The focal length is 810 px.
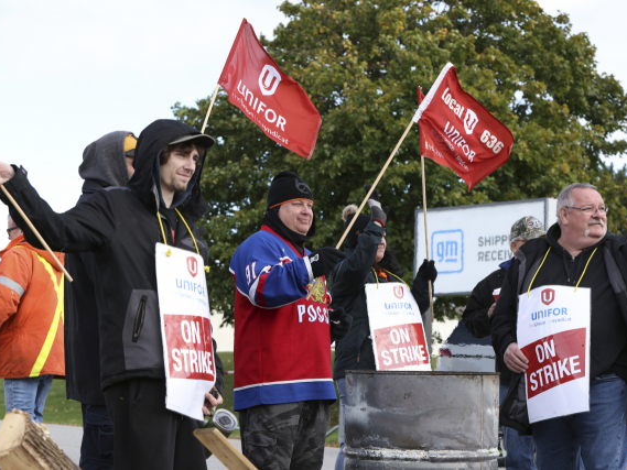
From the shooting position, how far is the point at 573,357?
428 cm

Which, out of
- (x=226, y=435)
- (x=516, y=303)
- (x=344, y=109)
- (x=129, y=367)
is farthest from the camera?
(x=344, y=109)

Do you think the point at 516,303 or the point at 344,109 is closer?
the point at 516,303

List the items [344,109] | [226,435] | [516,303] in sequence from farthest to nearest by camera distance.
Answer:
[344,109], [516,303], [226,435]

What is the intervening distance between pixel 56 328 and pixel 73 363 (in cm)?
241

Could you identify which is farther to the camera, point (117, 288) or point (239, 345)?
point (239, 345)

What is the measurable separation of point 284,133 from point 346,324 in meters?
1.83

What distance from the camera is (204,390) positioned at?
3.30 m

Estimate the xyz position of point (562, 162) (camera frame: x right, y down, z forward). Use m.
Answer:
(5.50, -1.61, 17.80)

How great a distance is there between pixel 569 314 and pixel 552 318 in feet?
0.33

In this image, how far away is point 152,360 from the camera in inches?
122

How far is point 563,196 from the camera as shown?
15.3ft

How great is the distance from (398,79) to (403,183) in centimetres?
284

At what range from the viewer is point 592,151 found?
2104cm

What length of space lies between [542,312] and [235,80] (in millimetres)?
3074

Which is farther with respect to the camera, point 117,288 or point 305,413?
point 305,413

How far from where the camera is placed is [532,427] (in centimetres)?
454

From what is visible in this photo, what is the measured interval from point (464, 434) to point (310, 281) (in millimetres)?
1017

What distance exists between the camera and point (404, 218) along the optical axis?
1814 centimetres

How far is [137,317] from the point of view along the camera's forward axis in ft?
10.2

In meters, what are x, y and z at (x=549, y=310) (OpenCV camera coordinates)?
(1.29, 0.42, 4.42)

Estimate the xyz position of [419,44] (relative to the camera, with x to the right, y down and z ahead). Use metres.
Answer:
(2.38, -4.28, 18.16)

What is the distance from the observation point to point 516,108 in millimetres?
19962
